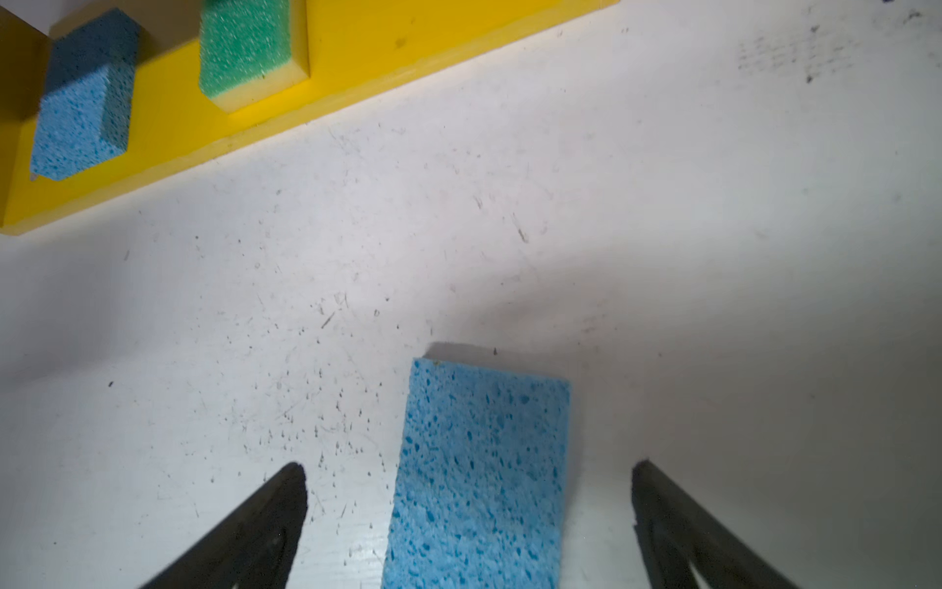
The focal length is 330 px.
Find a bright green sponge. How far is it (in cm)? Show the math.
Pixel: (253, 33)
Edge pixels: (200, 56), (307, 56)
Size in pixels = 307 - 200 = 107 px
Actual size ≈ 7.3 cm
Depth = focal length * actual size / size in pixels = 330 * 7.3 / 107 = 22.5 cm
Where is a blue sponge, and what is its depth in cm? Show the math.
Pixel: (476, 528)
Edge pixels: (397, 473), (563, 496)
Size in pixels = sqrt((563 - 397)^2 + (496 - 473)^2) = 168 px
Actual size ≈ 7.3 cm
Depth = focal length * actual size / size in pixels = 330 * 7.3 / 168 = 14.3 cm
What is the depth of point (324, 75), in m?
0.219
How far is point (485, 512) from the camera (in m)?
0.141
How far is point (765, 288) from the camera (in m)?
0.144
